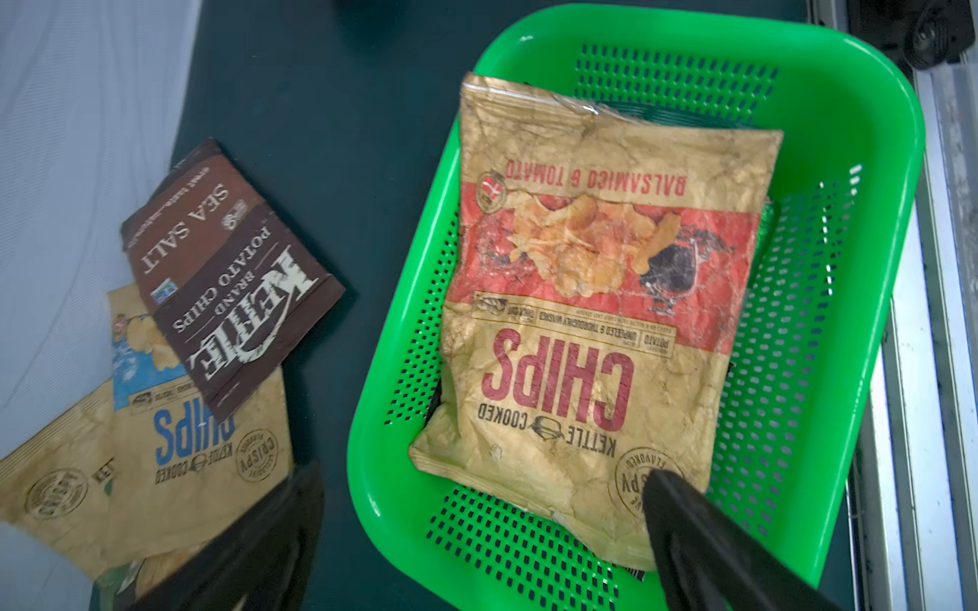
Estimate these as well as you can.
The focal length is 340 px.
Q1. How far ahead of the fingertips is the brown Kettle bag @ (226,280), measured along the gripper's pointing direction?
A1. The brown Kettle bag @ (226,280): 0.253 m.

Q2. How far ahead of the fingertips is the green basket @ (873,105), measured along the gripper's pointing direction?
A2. The green basket @ (873,105): 0.155 m.

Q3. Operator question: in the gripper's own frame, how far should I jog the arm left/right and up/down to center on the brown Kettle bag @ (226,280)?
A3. The alignment correction needed for the brown Kettle bag @ (226,280) in the end effector's frame is 0.259 m to the left and 0.054 m down.

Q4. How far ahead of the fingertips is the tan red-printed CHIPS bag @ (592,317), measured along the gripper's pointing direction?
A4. The tan red-printed CHIPS bag @ (592,317): 0.147 m.

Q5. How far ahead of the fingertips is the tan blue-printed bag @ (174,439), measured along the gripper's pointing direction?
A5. The tan blue-printed bag @ (174,439): 0.183 m.

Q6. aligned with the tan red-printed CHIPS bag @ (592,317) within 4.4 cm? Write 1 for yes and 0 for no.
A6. 0

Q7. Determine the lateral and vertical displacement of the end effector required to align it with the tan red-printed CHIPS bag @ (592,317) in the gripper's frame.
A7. It's 0.076 m to the right and 0.033 m down.

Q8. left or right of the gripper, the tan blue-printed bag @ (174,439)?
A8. Going by the photo, left.

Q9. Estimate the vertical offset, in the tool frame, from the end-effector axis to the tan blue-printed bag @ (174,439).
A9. The up/down move of the end effector in its own frame that lines it up with the tan blue-printed bag @ (174,439) is 0.185 m down.

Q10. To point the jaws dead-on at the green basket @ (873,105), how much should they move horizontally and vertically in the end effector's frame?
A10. To line the gripper up with the green basket @ (873,105) in its own frame, it should move 0.220 m to the right and 0.092 m up.

